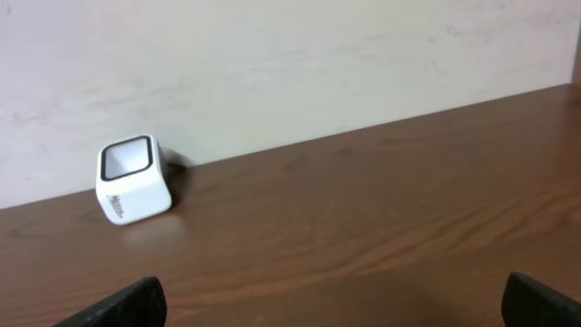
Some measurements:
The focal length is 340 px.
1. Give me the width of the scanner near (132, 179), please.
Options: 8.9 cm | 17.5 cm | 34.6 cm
8.9 cm
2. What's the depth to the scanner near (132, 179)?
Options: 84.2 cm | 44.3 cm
44.3 cm
